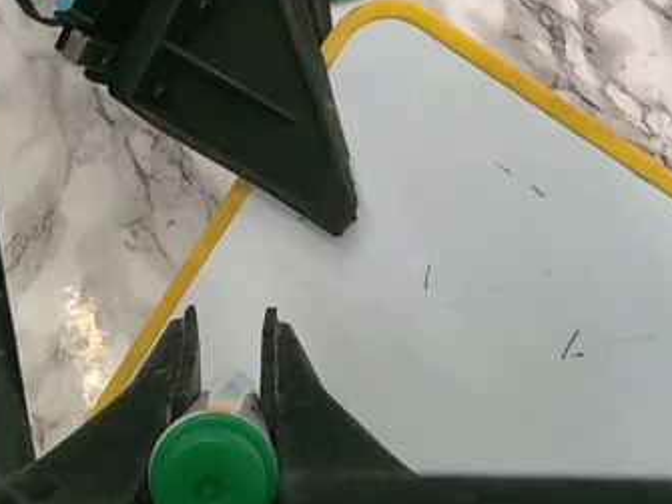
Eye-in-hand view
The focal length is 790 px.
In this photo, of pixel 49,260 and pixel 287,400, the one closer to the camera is pixel 287,400.
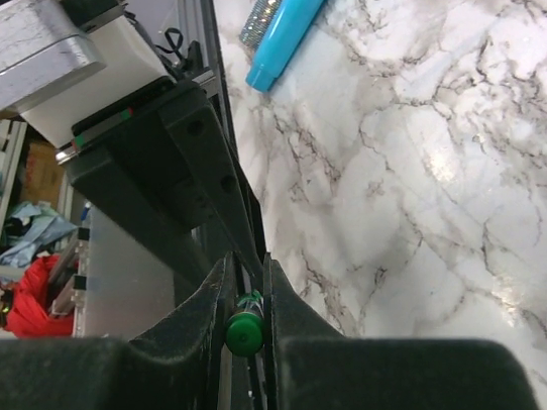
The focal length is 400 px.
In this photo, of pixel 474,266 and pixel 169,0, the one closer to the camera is pixel 474,266.
